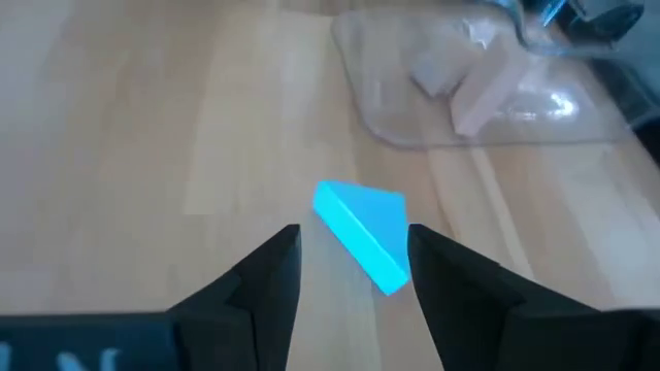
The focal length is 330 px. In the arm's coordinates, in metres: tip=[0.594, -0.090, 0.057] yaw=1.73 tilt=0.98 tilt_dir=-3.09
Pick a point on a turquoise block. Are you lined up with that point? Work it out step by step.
Turquoise block: at (361, 210)
Going straight down, the gripper lands at: (332, 294)
Gap right in the image ≈ 0.010 m
Gap up in the image ≈ 0.031 m
Image right, in the arm's axes = (cos(yaw), sin(yaw)) = (cos(1.73), sin(1.73)) = (-0.159, 0.987)
Image up, in the arm's axes = (-sin(yaw), cos(yaw)) = (-0.987, -0.159)
Move = gap right · image right + gap up · image up = 0.010 · (-0.159, 0.987) + 0.031 · (-0.987, -0.159) = (-0.032, 0.005) m
Target = tip + move = (0.594, -0.090) + (-0.032, 0.005) = (0.562, -0.085) m
Length of the move = √((-0.032)² + 0.005²) = 0.032 m
Lined up (within 0.02 m)? 0.032 ≥ 0.02, so no
